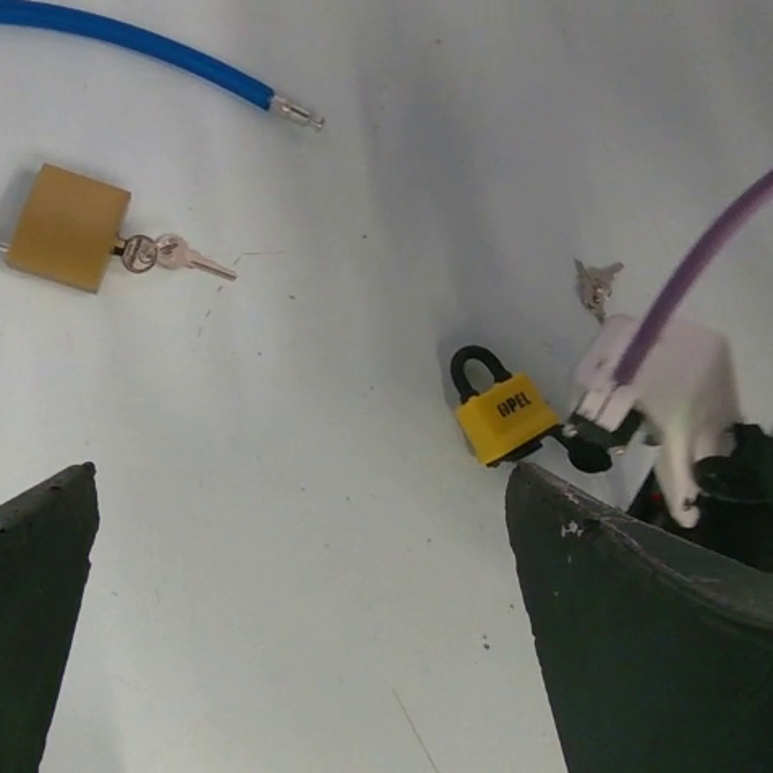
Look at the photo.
**Question:** Does nudging the yellow OPEL padlock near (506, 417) on its left side, as the camera sees it, move it closer or farther, relative to the key near (175, 258)?
**Answer:** farther

**Question:** Is the x-value of the key near (175, 258) larger than that of the yellow OPEL padlock in the image?
**Answer:** no

